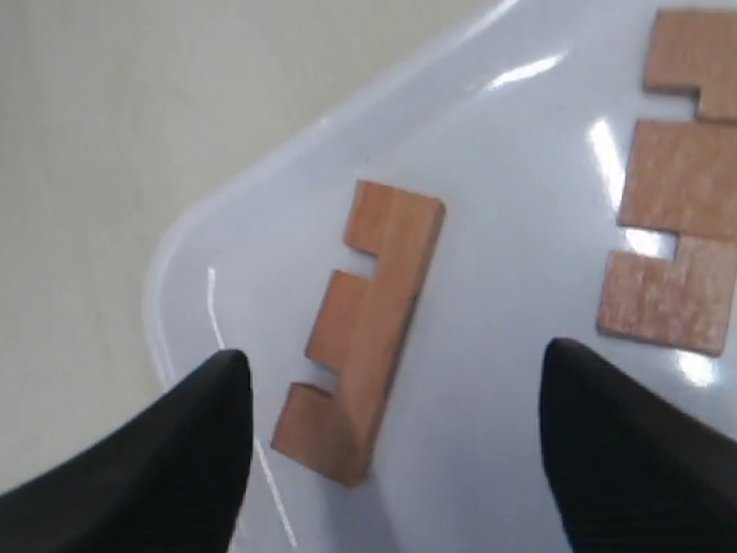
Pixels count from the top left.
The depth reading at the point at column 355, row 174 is 7.0 in.
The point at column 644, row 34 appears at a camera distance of 6.0 in.
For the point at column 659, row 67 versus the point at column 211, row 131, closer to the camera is the point at column 659, row 67.
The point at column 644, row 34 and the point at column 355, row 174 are 3.2 in apart.
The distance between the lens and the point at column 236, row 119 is 7.8 in.
